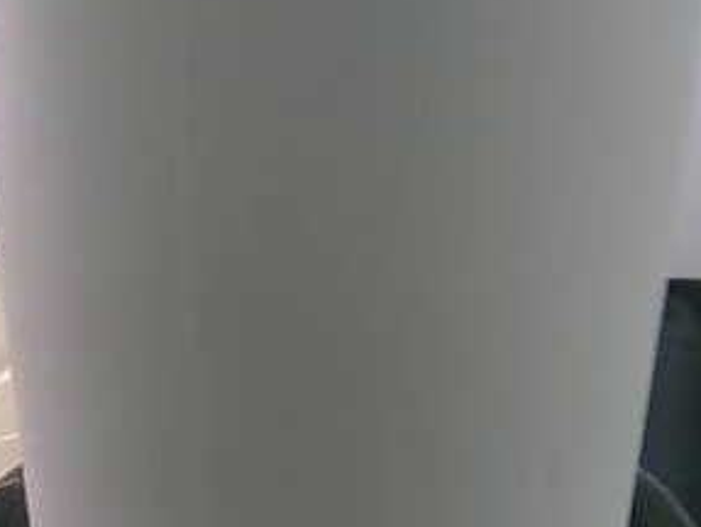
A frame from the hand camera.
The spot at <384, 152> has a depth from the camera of 0.056 m.
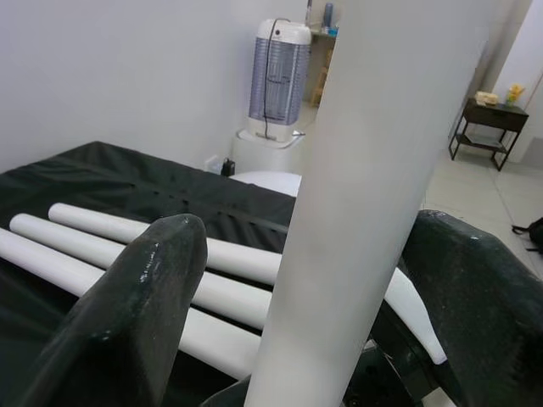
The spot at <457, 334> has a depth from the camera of 0.074 m.
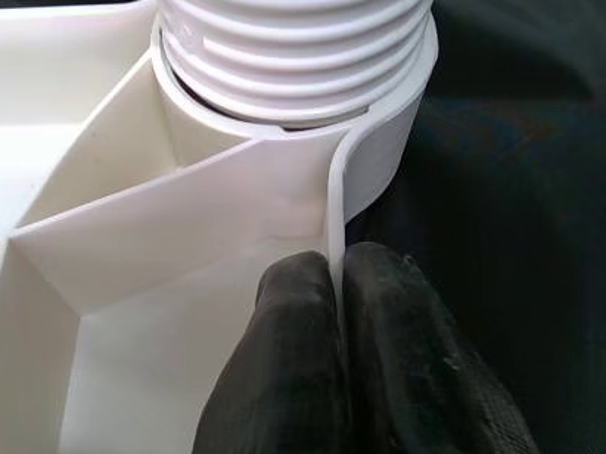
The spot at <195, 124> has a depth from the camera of 0.118 m.
